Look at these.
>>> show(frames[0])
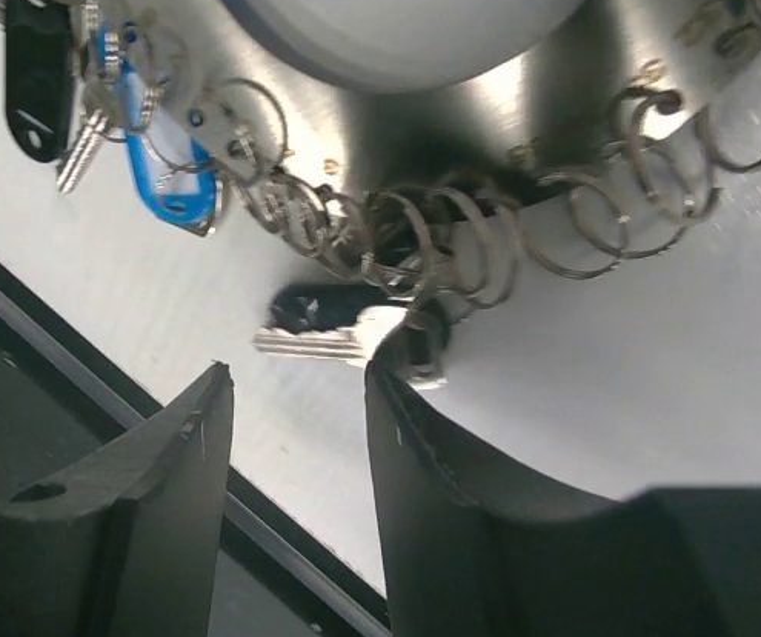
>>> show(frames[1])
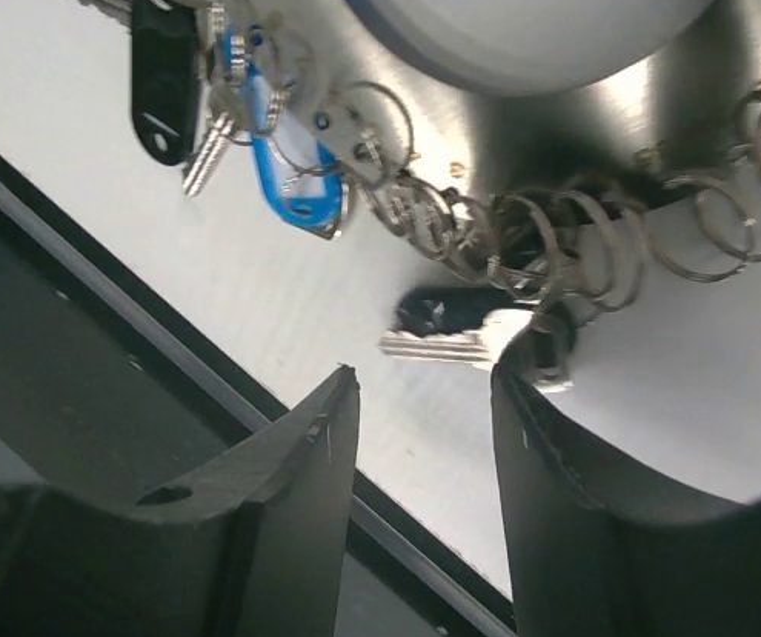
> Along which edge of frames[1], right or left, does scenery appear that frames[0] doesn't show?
left
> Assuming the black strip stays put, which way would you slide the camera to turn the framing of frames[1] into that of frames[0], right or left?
right
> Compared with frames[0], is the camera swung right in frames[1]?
no
